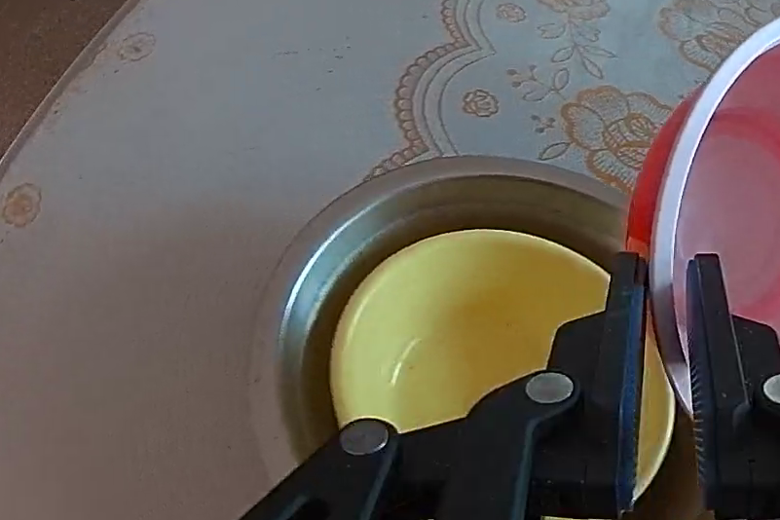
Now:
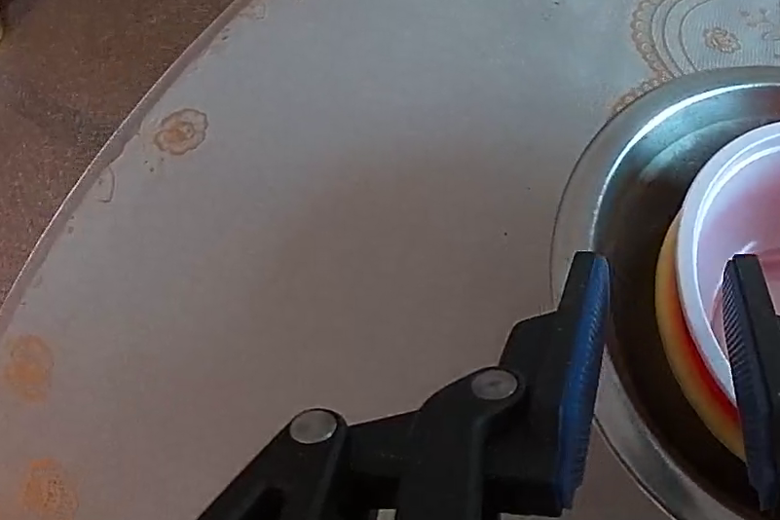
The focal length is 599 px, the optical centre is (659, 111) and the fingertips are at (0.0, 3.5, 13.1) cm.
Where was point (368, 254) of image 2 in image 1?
[154, 319]
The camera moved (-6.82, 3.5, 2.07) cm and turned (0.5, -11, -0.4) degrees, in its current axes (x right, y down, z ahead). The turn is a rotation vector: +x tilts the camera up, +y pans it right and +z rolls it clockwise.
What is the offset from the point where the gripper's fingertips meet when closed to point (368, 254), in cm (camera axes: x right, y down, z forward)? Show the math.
Match in image 1: (154, 319)
Lens distortion: too large to triangulate
Depth ≈ 17.9 cm
Right of the camera ≈ -9.7 cm
Down from the camera ≈ 4.8 cm
Offset = (right, down, depth) − fingertips = (-9.7, 4.8, 17.9) − (0.0, 3.5, 13.1) = (-9.7, 1.3, 4.8) cm
Would the fingertips close on that exact spot? no
